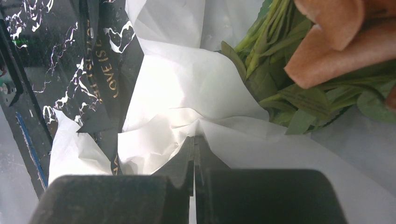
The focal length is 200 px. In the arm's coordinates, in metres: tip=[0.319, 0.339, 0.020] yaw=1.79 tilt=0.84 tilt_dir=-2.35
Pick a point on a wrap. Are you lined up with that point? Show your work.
Wrap: at (187, 89)
Where the gripper would land if lowered straight down: (200, 137)
Offset right in the picture ≈ 0.002 m
Offset up in the picture ≈ 0.037 m
Picture right, in the arm's axes = (cos(yaw), sin(yaw)) = (cos(1.79), sin(1.79)) = (-0.217, 0.976)
Picture up, in the arm's axes = (-sin(yaw), cos(yaw)) = (-0.976, -0.217)
Move = offset right × picture right + offset up × picture up = 0.002 × (-0.217, 0.976) + 0.037 × (-0.976, -0.217) = (-0.037, -0.006) m
Target = tip + move = (0.319, 0.339) + (-0.037, -0.006) = (0.282, 0.333) m
Distance to move = √((-0.037)² + (-0.006)²) = 0.037 m
Lined up (within 0.02 m)? 0.037 ≥ 0.02, so no
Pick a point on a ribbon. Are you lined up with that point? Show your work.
Ribbon: at (105, 65)
Where the gripper would land if lowered straight down: (200, 137)
Offset right in the picture ≈ -0.103 m
Offset up in the picture ≈ 0.056 m
Picture right, in the arm's axes = (cos(yaw), sin(yaw)) = (cos(1.79), sin(1.79)) = (-0.217, 0.976)
Picture up, in the arm's axes = (-sin(yaw), cos(yaw)) = (-0.976, -0.217)
Move = offset right × picture right + offset up × picture up = -0.103 × (-0.217, 0.976) + 0.056 × (-0.976, -0.217) = (-0.032, -0.113) m
Target = tip + move = (0.319, 0.339) + (-0.032, -0.113) = (0.287, 0.226) m
Distance to move = √((-0.032)² + (-0.113)²) = 0.117 m
Lined up (within 0.02 m)? 0.117 ≥ 0.02, so no
